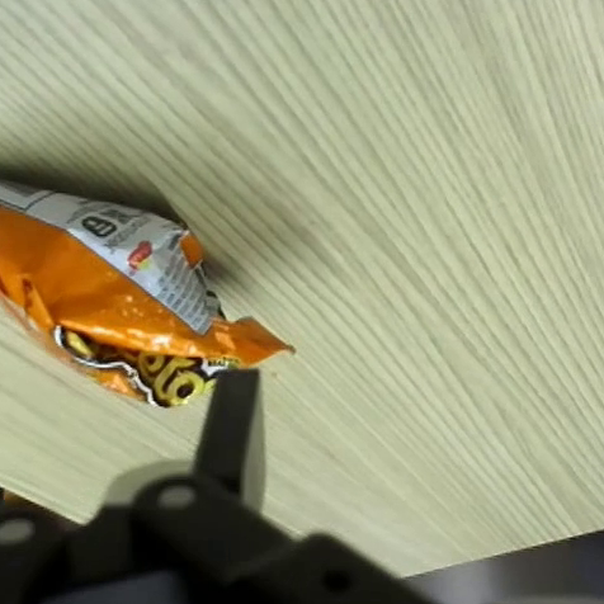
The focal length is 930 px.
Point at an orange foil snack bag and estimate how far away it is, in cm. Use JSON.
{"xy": [84, 260], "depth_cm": 29.3}
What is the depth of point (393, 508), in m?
0.570
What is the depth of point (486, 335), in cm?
42.0
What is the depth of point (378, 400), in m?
0.461
